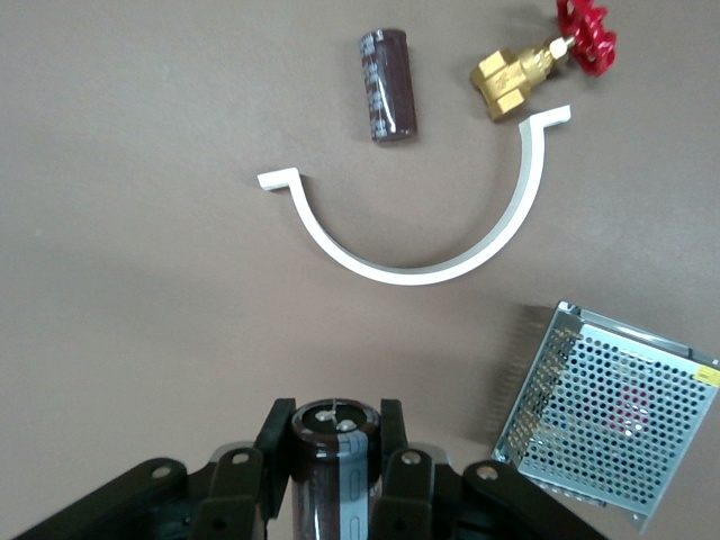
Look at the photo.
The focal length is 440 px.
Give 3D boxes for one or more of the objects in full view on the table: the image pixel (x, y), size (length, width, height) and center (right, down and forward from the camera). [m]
brass valve: [505, 79], [0.056, 0.034, 0.029], [0.099, -0.123, 0.269] m
white curved bracket: [531, 129], [0.193, 0.090, 0.025], [0.042, -0.038, 0.287] m

